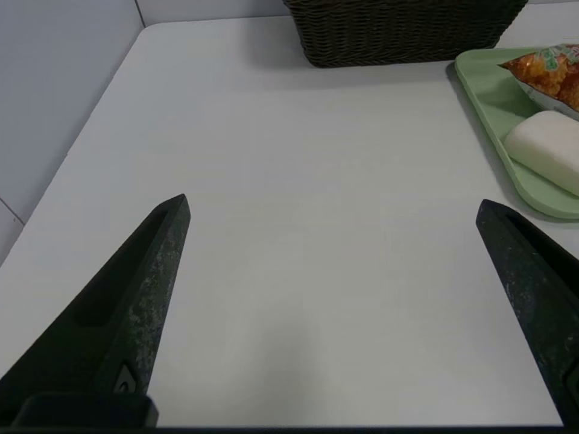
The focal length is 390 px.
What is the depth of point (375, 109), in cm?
41.6
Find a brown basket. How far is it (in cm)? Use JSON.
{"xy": [357, 32], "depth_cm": 43.1}
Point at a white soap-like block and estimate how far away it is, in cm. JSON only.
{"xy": [569, 152], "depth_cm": 31.4}
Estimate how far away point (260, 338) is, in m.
0.26
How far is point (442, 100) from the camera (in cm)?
41.9
